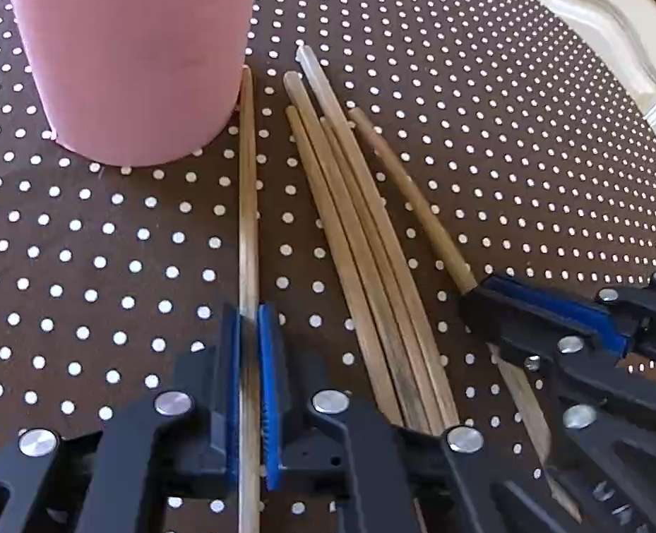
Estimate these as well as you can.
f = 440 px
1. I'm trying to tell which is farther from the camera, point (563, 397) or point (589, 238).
point (589, 238)
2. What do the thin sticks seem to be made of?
Wood, by the look of them
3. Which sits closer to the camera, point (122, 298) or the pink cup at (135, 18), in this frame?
the pink cup at (135, 18)
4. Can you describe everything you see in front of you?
Several thin, light brown sticks lie on a dark brown surface covered in white polka dots, with a smooth pink container standing at the upper left. Black gripper parts with blue pads reach in from the bottom and right, and one stick runs between two of the pads. Part of a pale object with a curved edge shows in the top right corner.
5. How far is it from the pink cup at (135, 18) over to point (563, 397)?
14.0 centimeters
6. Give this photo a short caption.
Gripper and thin sticks on polka-dot fabric
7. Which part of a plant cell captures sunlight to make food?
The chloroplast
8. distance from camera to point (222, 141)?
15.3 centimeters
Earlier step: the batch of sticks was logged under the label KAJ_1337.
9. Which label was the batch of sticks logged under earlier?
The batch of sticks was logged under the label KAJ_1337.
